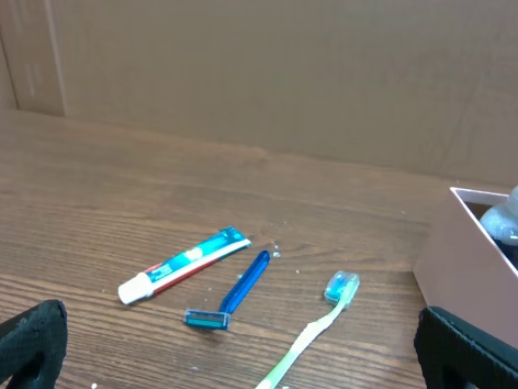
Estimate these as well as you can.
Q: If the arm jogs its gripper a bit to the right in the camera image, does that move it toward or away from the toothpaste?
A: away from
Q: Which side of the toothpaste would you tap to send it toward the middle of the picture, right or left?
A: left
